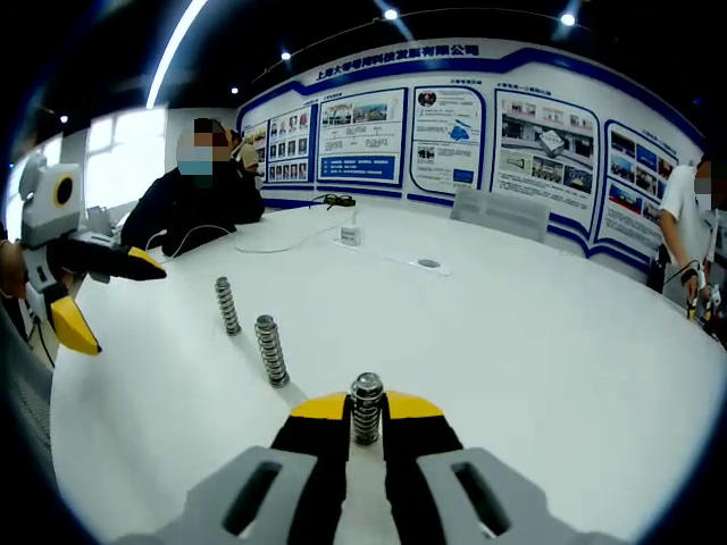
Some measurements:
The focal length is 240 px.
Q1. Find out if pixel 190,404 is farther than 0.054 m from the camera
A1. Yes

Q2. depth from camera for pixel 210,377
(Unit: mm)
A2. The camera is 153 mm from pixel 210,377.

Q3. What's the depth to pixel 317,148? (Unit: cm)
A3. Looks like 260.7 cm.

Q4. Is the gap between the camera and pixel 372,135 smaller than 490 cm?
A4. Yes

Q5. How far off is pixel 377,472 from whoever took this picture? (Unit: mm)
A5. About 104 mm from the camera.

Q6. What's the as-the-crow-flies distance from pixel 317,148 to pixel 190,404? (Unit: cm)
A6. Estimated: 307.6 cm.

